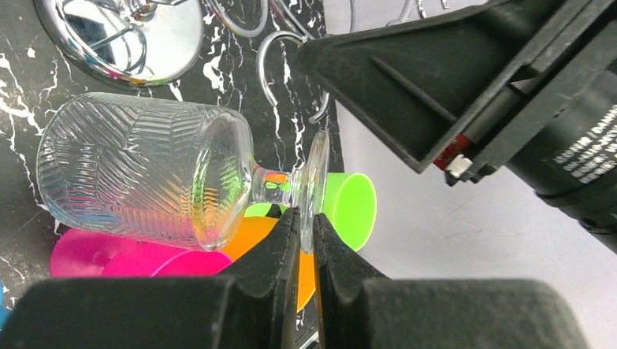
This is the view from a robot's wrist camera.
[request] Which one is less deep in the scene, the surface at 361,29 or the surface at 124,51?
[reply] surface at 124,51
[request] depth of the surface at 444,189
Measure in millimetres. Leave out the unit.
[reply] 543
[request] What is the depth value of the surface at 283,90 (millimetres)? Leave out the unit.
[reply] 497
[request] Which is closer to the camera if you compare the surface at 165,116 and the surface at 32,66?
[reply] surface at 165,116
